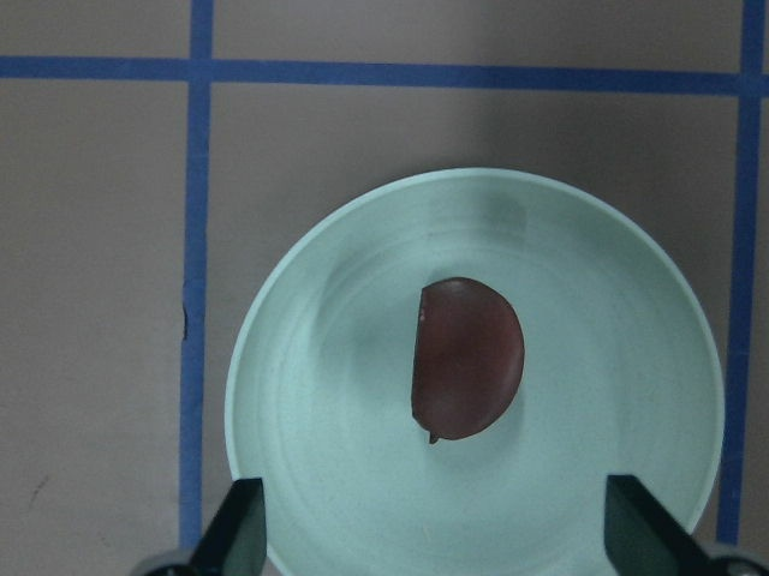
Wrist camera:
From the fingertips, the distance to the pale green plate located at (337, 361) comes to 9 centimetres.
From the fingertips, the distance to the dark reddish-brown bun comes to 6 centimetres.
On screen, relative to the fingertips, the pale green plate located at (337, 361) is higher.
